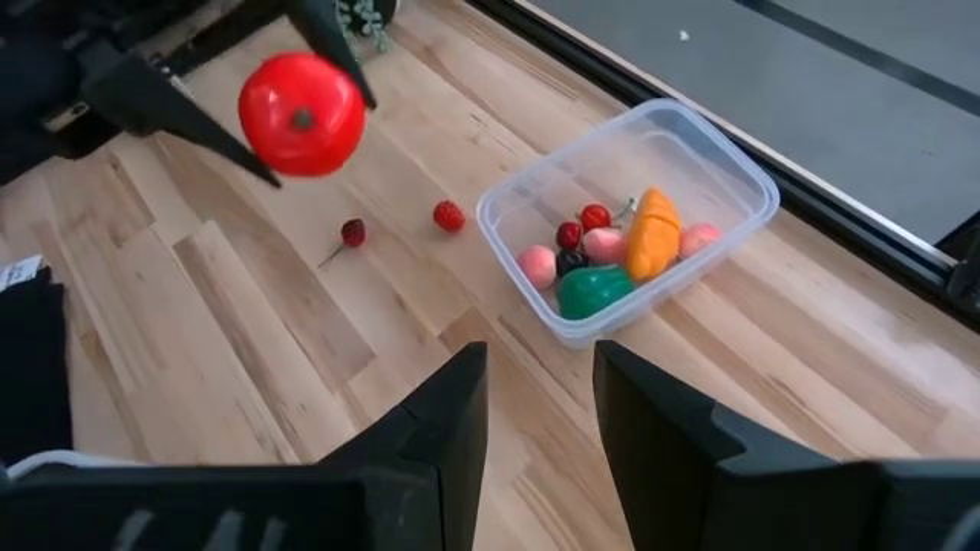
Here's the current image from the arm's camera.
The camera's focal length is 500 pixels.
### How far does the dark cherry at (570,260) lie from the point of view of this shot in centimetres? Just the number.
38.0

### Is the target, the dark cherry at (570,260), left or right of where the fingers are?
right

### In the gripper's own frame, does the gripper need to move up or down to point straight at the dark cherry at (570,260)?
down

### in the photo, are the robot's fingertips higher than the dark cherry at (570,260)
no

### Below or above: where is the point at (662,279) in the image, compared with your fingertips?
above

